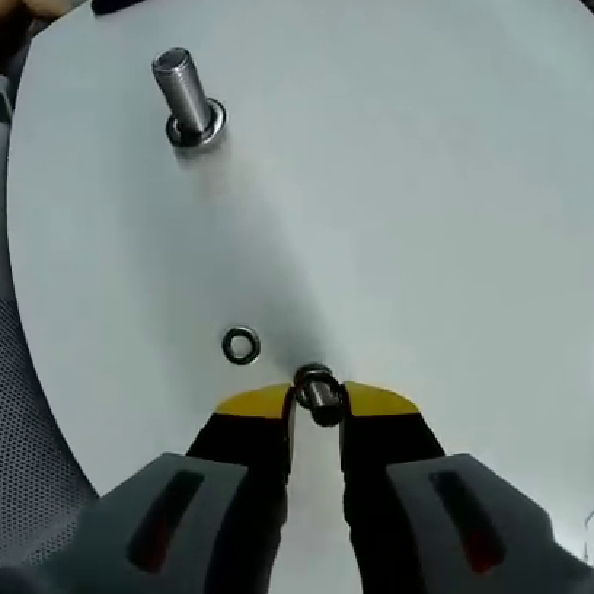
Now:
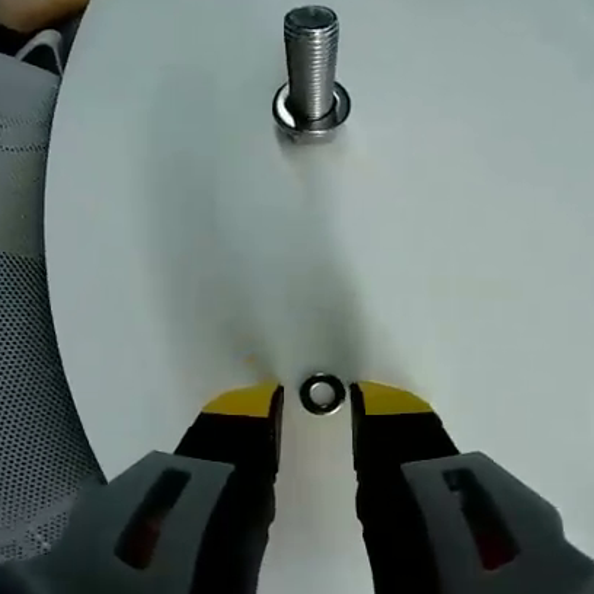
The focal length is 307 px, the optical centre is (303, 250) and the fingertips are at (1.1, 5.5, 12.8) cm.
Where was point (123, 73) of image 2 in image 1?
[61, 114]
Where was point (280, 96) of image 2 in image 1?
[173, 119]
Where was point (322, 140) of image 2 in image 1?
[208, 150]
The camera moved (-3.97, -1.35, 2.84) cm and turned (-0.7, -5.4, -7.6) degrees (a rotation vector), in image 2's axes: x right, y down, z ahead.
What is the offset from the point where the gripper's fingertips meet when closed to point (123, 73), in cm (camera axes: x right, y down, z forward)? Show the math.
Match in image 1: (61, 114)
Lens distortion: too large to triangulate
Estimated depth ≈ 16.5 cm
Right of the camera ≈ -13.0 cm
Down from the camera ≈ -12.7 cm
From the fingertips = (right, down, depth) - fingertips = (-13.0, -12.7, 16.5) - (1.1, 5.5, 12.8) = (-14.1, -18.2, 3.7) cm
Is that point where the fingertips would close? no
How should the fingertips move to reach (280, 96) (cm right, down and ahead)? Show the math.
Match in image 1: (173, 119)
Lens distortion: too large to triangulate
Estimated depth ≈ 13.6 cm
Right of the camera ≈ -1.1 cm
Down from the camera ≈ -7.5 cm
From the fingertips = (right, down, depth) - fingertips = (-1.1, -7.5, 13.6) - (1.1, 5.5, 12.8) = (-2.2, -13.0, 0.8) cm
Is that point where the fingertips would close? no
